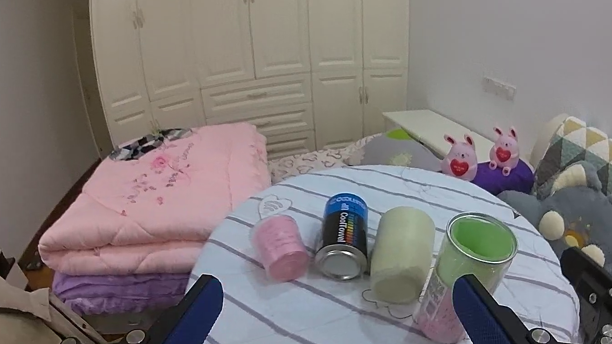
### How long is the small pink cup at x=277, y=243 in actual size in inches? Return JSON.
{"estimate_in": 3.4}

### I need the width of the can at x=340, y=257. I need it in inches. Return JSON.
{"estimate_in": 2.2}

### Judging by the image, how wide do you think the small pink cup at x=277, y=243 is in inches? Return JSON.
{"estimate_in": 2.2}

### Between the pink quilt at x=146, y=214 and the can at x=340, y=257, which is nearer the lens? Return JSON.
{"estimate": "can"}

